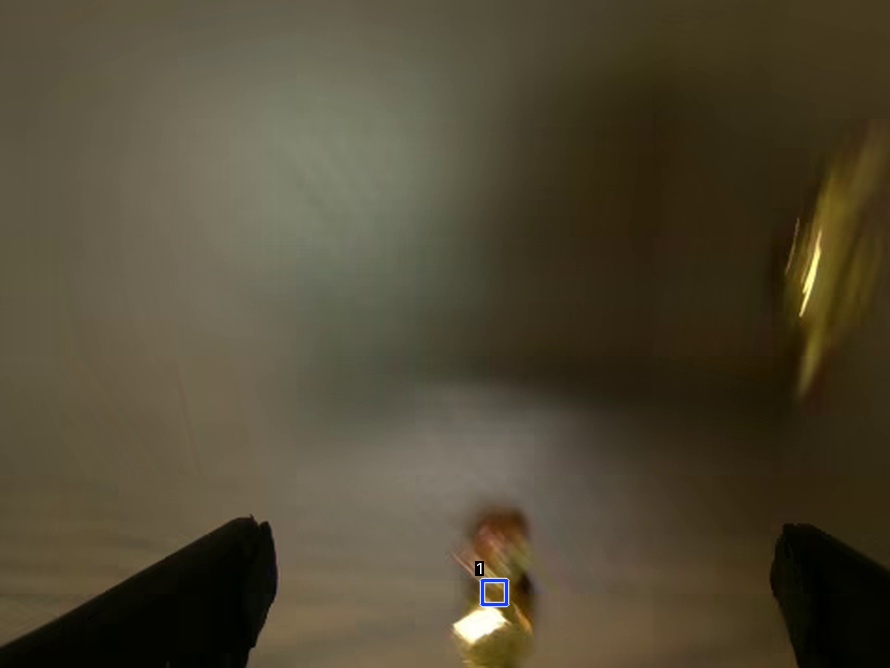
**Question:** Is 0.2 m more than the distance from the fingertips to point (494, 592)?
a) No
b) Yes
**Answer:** b

